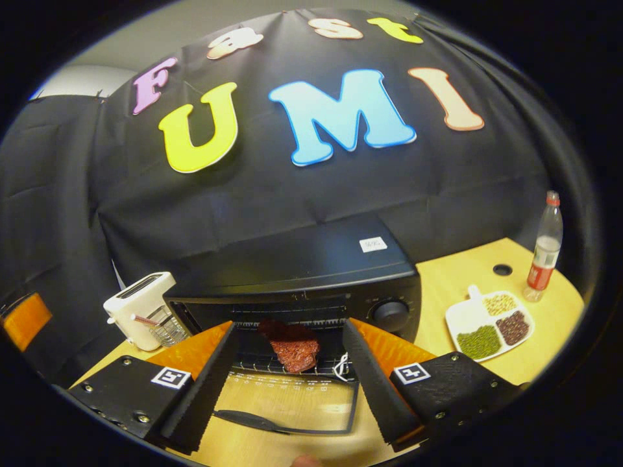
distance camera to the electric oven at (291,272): 0.231 metres
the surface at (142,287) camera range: 0.364 metres
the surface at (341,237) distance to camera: 0.315 metres
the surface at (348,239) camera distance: 0.296 metres
